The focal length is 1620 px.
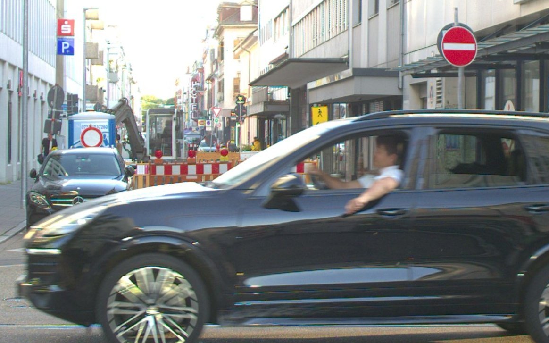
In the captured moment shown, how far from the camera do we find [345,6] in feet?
205

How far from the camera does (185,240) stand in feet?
35.2

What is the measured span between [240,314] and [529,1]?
19541 mm

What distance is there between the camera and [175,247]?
1074 cm

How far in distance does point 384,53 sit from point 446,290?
39.1 meters

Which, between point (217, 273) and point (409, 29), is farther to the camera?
point (409, 29)

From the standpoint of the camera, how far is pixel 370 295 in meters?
10.8

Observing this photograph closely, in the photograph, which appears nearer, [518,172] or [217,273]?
[217,273]

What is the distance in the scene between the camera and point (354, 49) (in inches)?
2272

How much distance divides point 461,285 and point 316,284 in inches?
38.3

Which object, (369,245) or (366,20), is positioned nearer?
(369,245)

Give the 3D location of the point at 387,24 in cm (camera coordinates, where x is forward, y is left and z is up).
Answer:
(4913, -345, 444)

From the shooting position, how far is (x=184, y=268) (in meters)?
10.7

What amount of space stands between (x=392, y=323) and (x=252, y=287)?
3.20 feet

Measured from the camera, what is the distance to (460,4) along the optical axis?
36179 mm

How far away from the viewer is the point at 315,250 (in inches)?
425

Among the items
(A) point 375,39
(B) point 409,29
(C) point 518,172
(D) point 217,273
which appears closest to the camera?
(D) point 217,273

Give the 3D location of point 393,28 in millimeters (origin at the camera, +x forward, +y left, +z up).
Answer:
(47294, -3480, 4170)

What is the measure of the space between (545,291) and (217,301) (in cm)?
222

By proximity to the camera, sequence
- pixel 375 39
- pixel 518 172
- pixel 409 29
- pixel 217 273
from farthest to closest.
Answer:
pixel 375 39 → pixel 409 29 → pixel 518 172 → pixel 217 273

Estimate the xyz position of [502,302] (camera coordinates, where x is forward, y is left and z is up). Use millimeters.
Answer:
(10836, -1528, -870)

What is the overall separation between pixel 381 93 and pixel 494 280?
33197 millimetres

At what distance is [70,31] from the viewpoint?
7634cm
